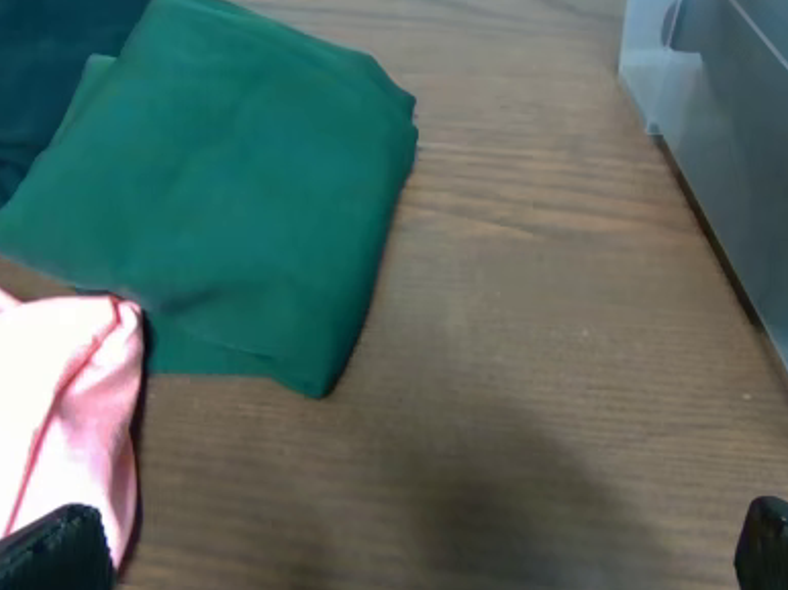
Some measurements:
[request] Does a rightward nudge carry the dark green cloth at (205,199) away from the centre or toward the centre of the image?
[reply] toward the centre
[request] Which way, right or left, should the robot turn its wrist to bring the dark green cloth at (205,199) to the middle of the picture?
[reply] left
